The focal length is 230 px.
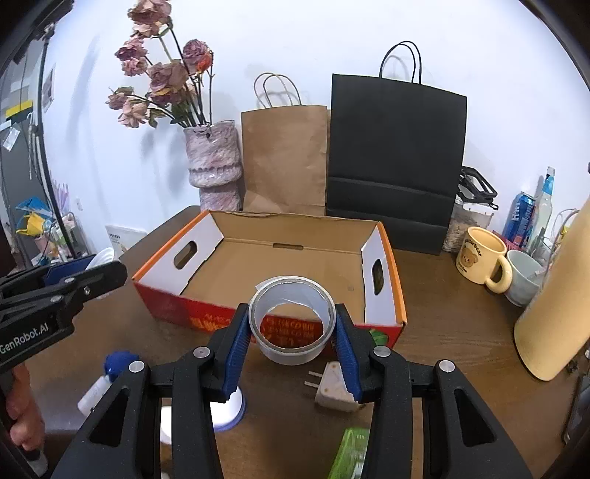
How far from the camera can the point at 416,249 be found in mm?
410

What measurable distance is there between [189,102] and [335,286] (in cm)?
46.9

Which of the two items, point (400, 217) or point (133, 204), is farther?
point (133, 204)

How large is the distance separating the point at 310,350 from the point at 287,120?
44.6cm

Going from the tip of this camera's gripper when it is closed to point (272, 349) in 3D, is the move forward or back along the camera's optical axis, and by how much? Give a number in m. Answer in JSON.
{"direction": "back", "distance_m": 0.030}

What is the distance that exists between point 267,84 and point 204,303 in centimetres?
48.7

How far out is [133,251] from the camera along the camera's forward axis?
432 millimetres

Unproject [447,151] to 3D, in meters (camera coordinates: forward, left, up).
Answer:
(0.300, -0.273, 0.172)

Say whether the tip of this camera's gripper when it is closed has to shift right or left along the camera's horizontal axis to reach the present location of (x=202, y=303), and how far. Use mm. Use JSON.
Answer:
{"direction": "left", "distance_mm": 95}

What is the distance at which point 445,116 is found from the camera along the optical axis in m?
0.27

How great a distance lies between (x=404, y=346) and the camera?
0.24 m

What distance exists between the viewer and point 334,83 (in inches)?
12.25

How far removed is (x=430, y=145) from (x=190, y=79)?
46.9cm

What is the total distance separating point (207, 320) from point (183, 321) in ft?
0.16

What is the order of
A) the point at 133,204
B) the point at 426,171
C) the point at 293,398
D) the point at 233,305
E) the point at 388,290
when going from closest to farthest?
the point at 293,398
the point at 388,290
the point at 233,305
the point at 426,171
the point at 133,204

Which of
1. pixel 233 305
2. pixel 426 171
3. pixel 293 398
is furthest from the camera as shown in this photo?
pixel 426 171

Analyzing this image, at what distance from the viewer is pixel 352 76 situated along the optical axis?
0.30m

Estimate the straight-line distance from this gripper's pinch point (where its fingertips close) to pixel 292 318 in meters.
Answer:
0.08

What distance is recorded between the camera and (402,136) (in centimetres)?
32.1

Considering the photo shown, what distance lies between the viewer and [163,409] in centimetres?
15.6

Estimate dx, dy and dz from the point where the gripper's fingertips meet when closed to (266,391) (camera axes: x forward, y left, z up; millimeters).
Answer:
(73, 27, -112)

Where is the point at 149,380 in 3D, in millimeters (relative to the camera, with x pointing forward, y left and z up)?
(58, 50, -46)

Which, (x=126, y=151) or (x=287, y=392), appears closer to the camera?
(x=287, y=392)

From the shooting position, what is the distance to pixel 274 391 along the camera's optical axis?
0.20m

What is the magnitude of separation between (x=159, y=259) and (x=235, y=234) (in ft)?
0.58

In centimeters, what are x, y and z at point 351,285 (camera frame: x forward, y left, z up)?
(33.8, -9.2, -5.5)

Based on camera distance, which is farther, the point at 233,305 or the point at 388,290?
the point at 233,305
